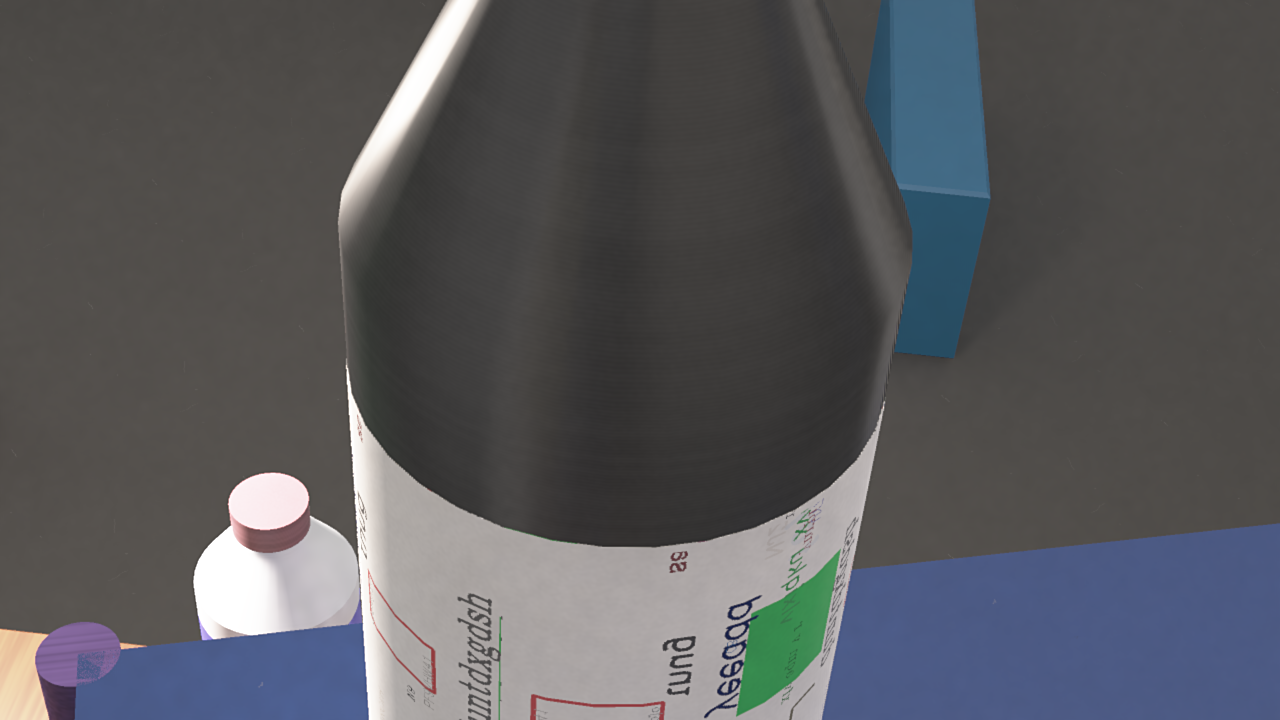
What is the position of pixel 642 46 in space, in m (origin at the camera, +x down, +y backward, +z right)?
(-0.032, -0.182, 0.000)

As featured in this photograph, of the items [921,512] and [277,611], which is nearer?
[277,611]

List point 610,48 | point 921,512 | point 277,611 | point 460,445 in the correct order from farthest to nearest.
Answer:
point 921,512, point 277,611, point 460,445, point 610,48

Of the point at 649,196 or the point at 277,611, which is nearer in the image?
the point at 649,196

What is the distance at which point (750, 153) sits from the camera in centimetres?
18.8

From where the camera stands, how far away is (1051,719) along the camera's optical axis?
1.174 ft

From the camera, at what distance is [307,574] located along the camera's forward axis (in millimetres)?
699

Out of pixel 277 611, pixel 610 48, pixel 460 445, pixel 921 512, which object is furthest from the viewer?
pixel 921 512

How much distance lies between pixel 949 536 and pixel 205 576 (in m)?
1.18

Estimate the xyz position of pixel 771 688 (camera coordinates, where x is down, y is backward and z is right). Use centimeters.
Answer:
(4.3, -23.6, 1.7)

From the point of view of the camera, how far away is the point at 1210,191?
225.1 cm

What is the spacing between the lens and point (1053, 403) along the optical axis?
1.94 meters

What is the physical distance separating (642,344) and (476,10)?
0.04m

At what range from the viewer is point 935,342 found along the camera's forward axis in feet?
6.44

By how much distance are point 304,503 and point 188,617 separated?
1011 millimetres

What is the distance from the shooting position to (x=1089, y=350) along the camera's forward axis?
200.6cm

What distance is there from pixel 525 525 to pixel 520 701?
0.03 m

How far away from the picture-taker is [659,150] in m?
0.18

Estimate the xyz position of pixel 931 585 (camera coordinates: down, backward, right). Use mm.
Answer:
(48, -383, 62)

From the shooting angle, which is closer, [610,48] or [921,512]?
[610,48]

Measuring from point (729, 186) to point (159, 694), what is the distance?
20.8 centimetres

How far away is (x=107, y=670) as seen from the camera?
1.159 feet

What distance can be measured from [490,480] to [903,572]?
198 mm
